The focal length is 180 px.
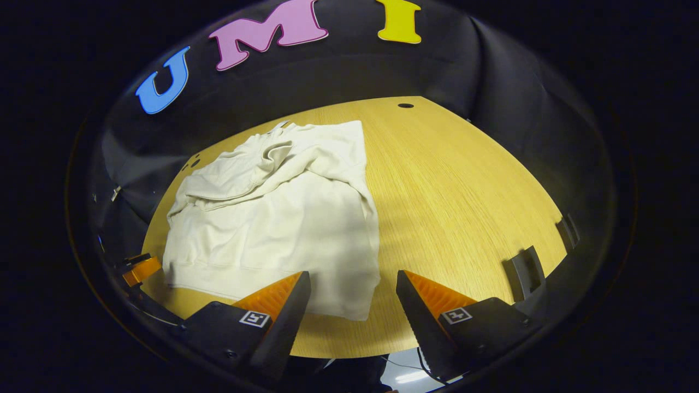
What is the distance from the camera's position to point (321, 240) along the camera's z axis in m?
0.217

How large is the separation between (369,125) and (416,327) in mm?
479

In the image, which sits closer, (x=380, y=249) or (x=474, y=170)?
(x=380, y=249)

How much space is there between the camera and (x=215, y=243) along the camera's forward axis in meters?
0.233

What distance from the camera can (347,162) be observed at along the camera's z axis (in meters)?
0.303

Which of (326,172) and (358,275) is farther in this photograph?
(326,172)

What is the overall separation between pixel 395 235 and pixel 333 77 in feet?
2.048

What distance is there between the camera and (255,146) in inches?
17.65

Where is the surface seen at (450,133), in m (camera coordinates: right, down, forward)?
(0.251, -0.192, 0.360)

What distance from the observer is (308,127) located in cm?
43.8

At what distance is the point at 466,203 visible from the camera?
0.222 m

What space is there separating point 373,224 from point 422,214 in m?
0.071

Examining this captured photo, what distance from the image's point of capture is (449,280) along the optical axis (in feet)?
0.518

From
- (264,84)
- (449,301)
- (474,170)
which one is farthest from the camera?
(264,84)

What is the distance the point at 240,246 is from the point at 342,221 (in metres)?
0.168

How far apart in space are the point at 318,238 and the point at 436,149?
0.299 meters

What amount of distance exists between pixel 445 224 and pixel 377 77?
0.644 meters

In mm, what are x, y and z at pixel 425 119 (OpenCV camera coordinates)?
(219, -267, 425)

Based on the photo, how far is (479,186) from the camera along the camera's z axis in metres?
0.239

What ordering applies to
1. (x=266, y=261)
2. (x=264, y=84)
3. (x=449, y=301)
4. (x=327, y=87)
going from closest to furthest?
(x=449, y=301) < (x=266, y=261) < (x=264, y=84) < (x=327, y=87)

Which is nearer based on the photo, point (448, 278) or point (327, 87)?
point (448, 278)

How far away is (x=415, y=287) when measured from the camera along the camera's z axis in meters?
0.106

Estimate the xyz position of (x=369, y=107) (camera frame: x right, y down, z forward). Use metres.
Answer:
(0.069, -0.371, 0.535)
